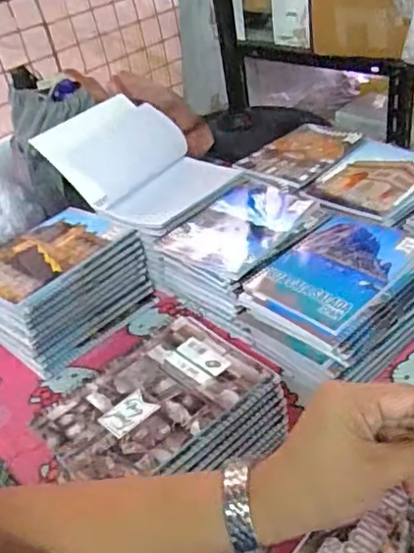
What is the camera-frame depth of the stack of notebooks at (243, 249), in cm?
87.8
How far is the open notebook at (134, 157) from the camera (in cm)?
96.5
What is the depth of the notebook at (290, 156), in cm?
101.5
